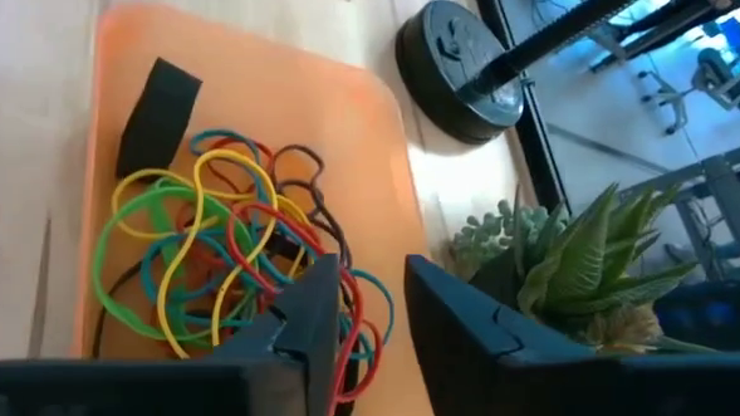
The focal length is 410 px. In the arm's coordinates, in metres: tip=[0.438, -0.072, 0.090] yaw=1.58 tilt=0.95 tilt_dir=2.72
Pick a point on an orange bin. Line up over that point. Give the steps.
Orange bin: at (357, 122)
Going straight down, the gripper lands at: (253, 334)
Gap right in the image ≈ 0.029 m
Gap up in the image ≈ 0.102 m
Image right, in the arm's axes = (cos(yaw), sin(yaw)) = (cos(1.58), sin(1.58)) = (-0.009, 1.000)
Image up, in the arm's axes = (-sin(yaw), cos(yaw)) = (-1.000, -0.009)
Move = gap right · image right + gap up · image up = 0.029 · (-0.009, 1.000) + 0.102 · (-1.000, -0.009) = (-0.102, 0.028) m
New position = tip + move = (0.438, -0.072) + (-0.102, 0.028) = (0.336, -0.044) m
Distance to move = √((-0.102)² + 0.028²) = 0.106 m
Lined up already (within 0.02 m)? 0.106 ≥ 0.02, so no
